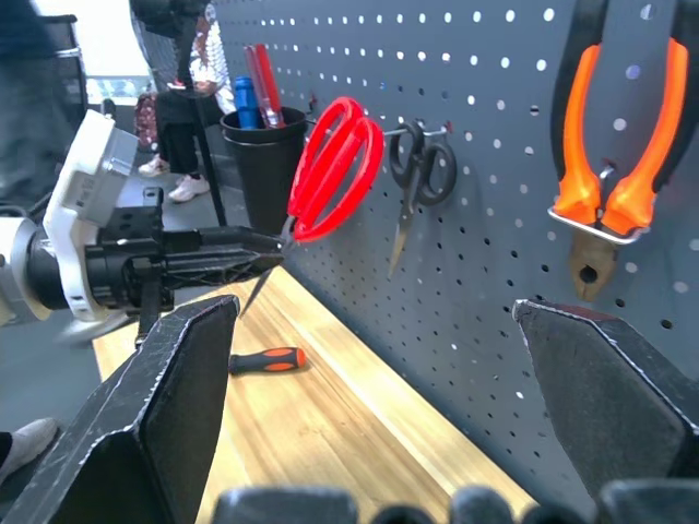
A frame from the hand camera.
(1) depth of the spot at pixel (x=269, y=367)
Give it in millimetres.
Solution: It's 488 millimetres away.
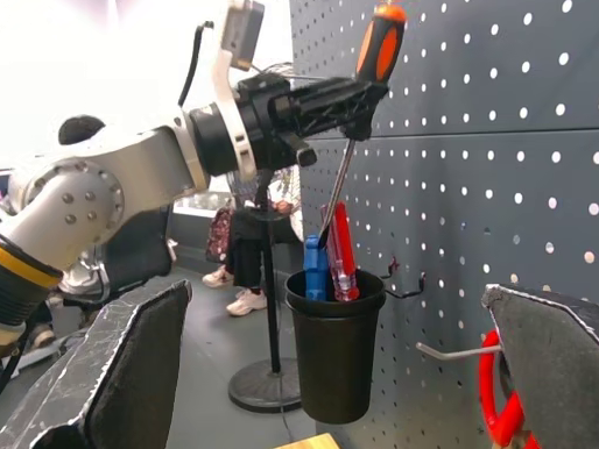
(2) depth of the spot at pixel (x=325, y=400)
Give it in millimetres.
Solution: It's 363 millimetres away.
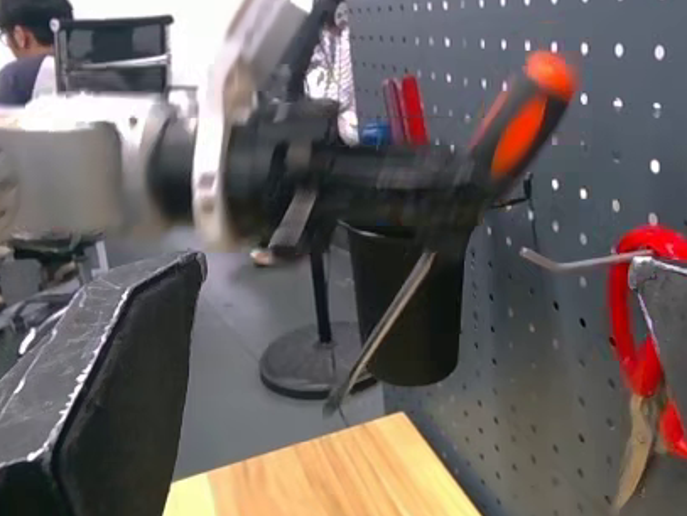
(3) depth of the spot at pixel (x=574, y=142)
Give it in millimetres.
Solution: It's 319 millimetres away.
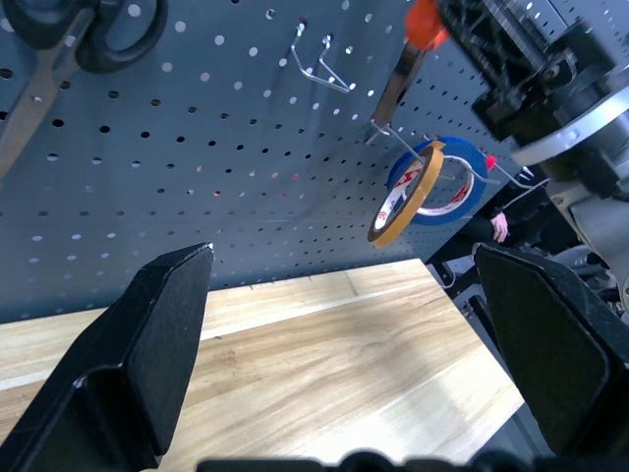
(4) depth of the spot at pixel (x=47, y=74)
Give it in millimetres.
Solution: It's 170 millimetres away.
